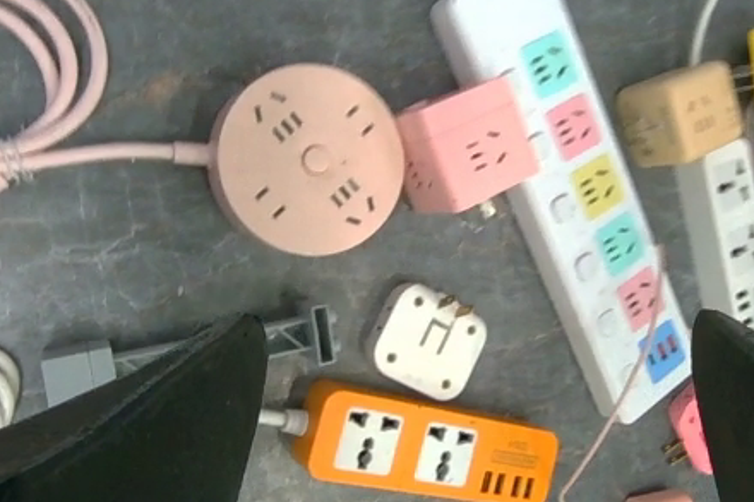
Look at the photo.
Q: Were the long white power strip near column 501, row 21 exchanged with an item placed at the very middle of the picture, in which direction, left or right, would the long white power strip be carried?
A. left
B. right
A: A
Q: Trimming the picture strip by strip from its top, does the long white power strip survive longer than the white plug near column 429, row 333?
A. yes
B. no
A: B
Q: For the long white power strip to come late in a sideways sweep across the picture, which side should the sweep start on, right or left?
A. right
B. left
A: B
